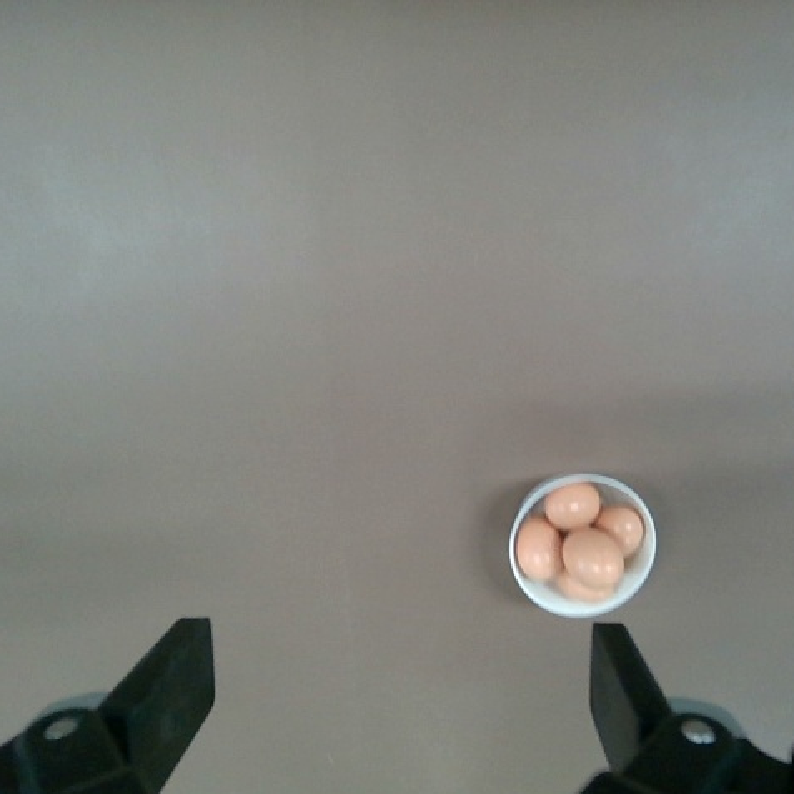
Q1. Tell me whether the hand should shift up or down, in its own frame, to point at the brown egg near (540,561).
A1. Down

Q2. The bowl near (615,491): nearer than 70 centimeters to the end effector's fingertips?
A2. Yes

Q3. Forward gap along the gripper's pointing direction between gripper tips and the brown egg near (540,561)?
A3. 0.34 meters

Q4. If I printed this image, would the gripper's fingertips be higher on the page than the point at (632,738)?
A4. Yes

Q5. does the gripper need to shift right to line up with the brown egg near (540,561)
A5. Yes

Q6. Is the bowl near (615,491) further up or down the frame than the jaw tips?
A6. Up

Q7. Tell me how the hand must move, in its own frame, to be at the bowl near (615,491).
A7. Right 0.15 meters, then down 0.06 meters, then forward 0.36 meters

